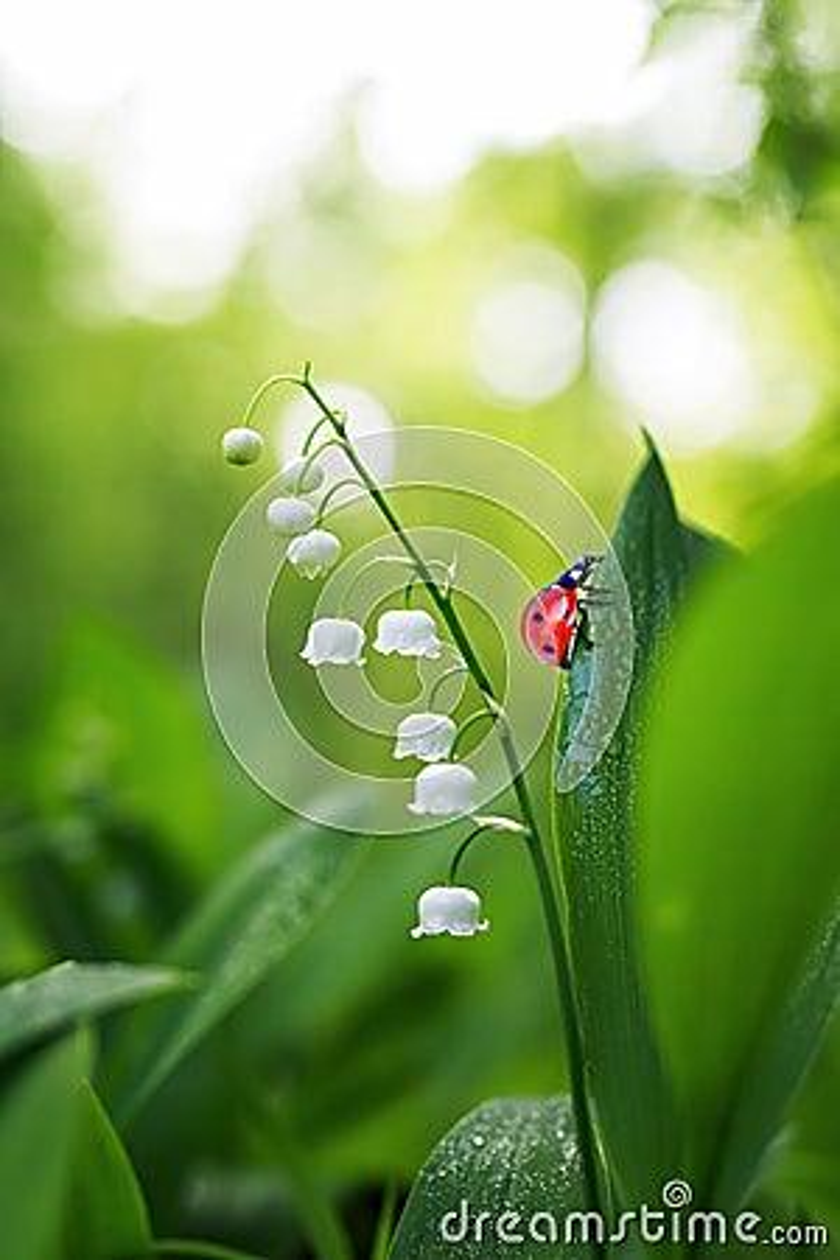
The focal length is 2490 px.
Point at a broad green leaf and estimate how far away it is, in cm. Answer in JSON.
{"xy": [609, 849], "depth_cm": 21.5}
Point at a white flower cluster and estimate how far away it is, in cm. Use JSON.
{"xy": [390, 639], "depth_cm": 20.4}
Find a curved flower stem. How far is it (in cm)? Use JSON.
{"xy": [525, 810], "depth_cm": 20.3}
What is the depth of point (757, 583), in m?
0.195
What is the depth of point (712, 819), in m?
0.200
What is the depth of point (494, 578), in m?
0.219
